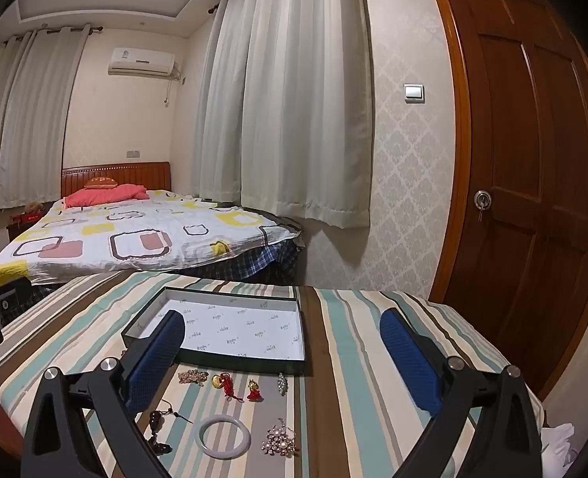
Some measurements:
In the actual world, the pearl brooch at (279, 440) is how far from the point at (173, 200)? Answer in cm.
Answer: 200.2cm
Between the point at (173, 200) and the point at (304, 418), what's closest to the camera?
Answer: the point at (304, 418)
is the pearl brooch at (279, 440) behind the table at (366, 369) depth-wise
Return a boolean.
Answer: false
